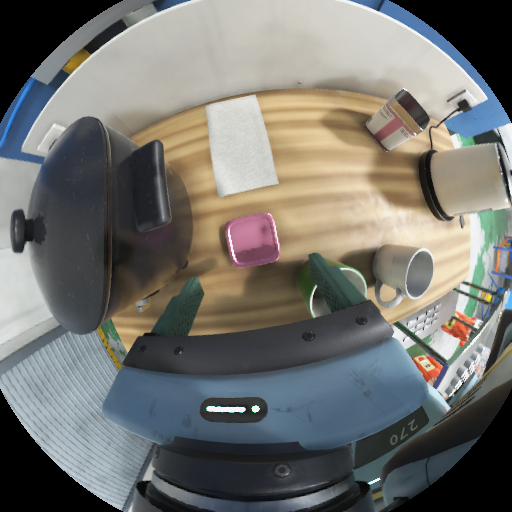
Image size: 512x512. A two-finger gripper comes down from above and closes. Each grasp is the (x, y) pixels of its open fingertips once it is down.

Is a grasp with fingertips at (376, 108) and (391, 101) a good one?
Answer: Yes

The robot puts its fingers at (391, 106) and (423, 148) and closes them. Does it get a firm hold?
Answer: No

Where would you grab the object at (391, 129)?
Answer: [[379, 101], [413, 143]]

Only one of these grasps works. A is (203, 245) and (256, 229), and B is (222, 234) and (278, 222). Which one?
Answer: B

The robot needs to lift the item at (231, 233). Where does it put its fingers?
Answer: [[225, 245], [281, 234]]

